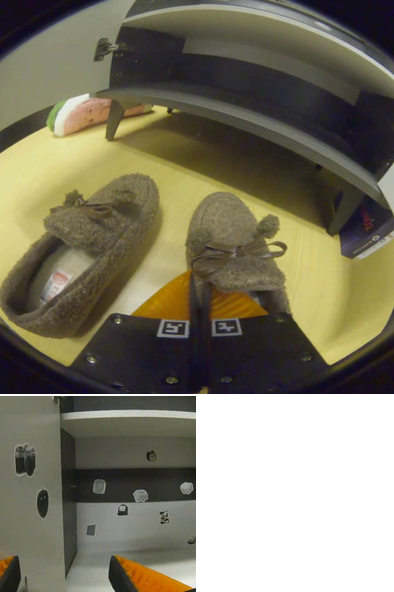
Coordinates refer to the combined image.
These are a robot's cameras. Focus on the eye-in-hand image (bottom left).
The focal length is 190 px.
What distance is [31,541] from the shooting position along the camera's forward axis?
20.8 cm

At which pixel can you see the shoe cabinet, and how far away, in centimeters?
(152, 423), 35.2 centimeters

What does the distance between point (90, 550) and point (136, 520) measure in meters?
0.206

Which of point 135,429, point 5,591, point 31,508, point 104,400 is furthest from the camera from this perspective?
point 104,400

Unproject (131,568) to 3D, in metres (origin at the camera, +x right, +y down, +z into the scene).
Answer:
(0.027, 0.064, 0.130)

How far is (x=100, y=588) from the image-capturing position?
17.30 inches

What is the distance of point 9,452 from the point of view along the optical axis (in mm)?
155

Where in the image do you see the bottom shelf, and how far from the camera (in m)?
[190, 566], 0.499 m

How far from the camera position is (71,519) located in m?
0.526

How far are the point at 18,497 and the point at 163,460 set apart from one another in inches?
19.46

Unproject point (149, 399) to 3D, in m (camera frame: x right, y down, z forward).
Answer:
(0.185, -0.344, 0.527)

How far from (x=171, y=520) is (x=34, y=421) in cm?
54.9

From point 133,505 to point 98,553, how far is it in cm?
22.6

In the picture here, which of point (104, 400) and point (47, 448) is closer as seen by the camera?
point (47, 448)

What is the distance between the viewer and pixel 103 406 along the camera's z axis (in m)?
0.548

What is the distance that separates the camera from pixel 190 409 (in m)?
0.518

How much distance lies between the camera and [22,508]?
0.611 feet

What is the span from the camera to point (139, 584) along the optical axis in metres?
0.107

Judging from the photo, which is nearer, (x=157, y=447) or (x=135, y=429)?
(x=135, y=429)
